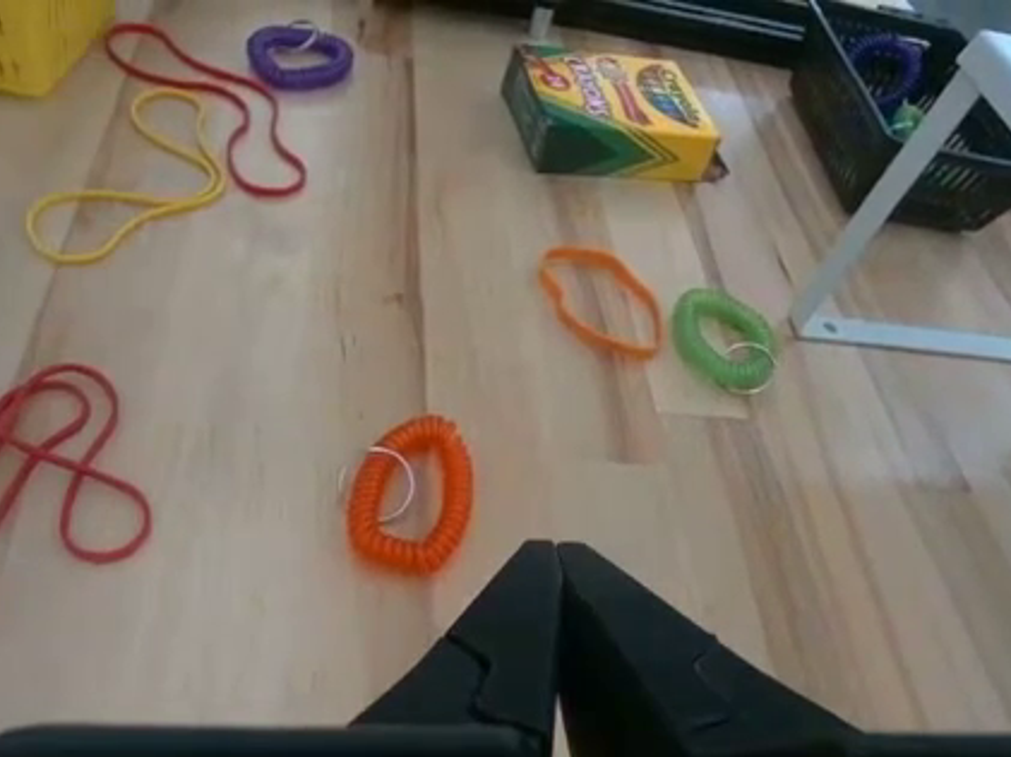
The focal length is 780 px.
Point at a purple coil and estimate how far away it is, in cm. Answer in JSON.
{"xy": [301, 56], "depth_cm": 40.1}
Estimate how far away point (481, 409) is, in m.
0.293
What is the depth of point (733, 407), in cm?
32.3
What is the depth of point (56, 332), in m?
0.271
